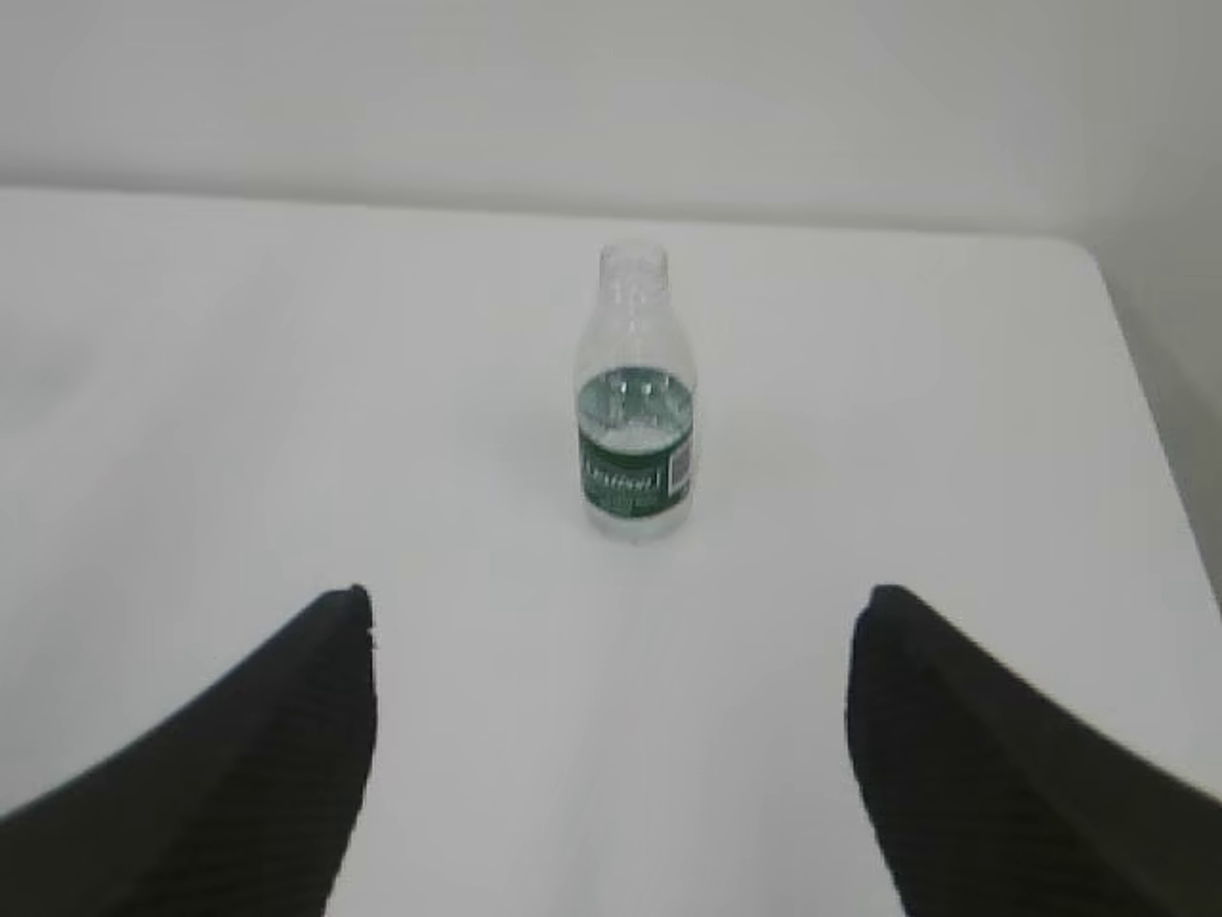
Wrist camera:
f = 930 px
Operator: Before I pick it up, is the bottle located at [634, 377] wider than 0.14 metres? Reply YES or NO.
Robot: NO.
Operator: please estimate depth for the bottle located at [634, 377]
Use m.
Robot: ~0.417 metres.
